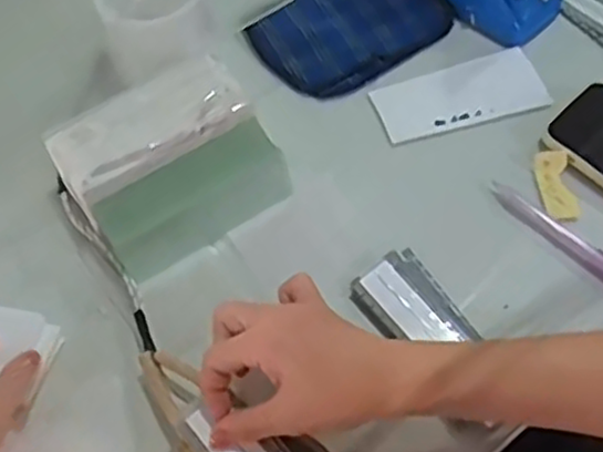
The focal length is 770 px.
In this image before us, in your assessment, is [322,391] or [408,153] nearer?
[322,391]

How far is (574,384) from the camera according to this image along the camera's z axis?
1.377ft

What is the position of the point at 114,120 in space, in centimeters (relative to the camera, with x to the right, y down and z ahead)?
(-13.6, -7.7, 56.1)

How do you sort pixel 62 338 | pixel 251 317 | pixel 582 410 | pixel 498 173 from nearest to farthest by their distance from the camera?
pixel 582 410 → pixel 251 317 → pixel 62 338 → pixel 498 173

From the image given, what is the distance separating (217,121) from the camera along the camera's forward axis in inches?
22.32

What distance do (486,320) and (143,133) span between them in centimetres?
28.4

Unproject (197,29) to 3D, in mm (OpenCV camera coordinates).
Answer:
(-86, -162, 633)

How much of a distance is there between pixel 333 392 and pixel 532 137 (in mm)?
298

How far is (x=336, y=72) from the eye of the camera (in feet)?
2.150

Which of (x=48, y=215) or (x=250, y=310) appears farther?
(x=48, y=215)

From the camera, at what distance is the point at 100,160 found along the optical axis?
55.6 centimetres

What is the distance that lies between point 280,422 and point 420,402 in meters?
0.083

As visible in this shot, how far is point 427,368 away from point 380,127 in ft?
0.823

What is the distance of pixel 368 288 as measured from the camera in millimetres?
553

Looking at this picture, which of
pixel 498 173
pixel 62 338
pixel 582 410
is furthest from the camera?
pixel 498 173

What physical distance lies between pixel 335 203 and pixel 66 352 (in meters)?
0.224

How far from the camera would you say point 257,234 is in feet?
1.917

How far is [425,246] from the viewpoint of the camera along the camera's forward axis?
58.1 centimetres

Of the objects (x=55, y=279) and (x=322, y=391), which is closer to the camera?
(x=322, y=391)

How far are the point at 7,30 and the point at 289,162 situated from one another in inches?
10.36

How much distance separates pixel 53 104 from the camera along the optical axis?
653mm

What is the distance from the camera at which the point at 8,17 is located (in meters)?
0.642

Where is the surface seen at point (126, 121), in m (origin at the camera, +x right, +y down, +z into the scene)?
(-0.127, -0.076, 0.562)
